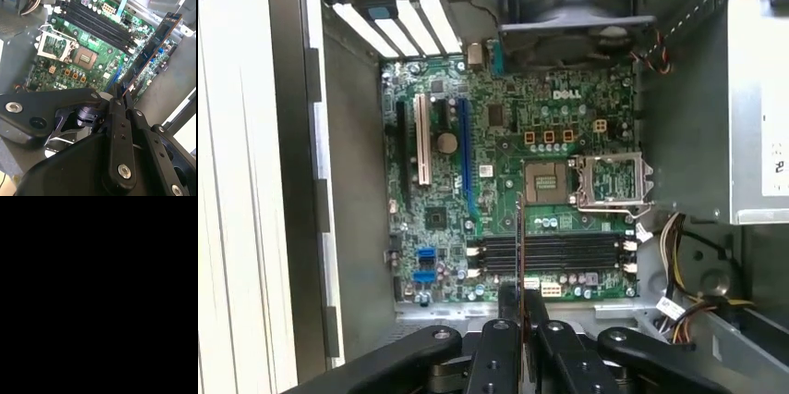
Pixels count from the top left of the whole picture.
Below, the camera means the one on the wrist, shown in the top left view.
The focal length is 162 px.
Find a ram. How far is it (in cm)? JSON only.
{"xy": [150, 51], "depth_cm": 13.2}
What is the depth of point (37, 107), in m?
0.076
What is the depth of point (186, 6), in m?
0.306
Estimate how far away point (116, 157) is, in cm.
6.7
